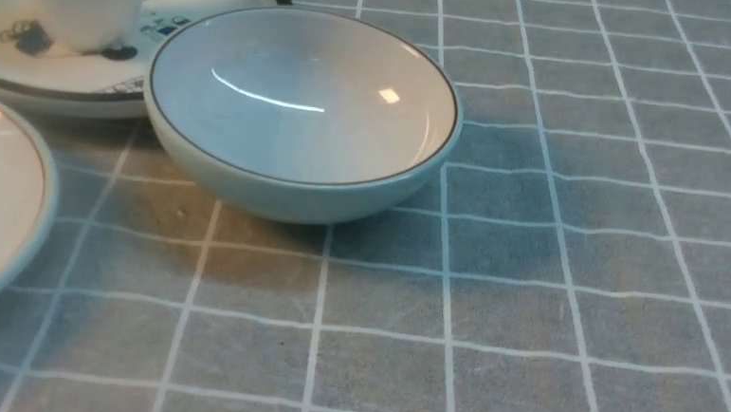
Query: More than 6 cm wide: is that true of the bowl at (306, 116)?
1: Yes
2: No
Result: 1
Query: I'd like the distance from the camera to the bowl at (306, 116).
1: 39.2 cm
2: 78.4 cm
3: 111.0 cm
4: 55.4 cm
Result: 1
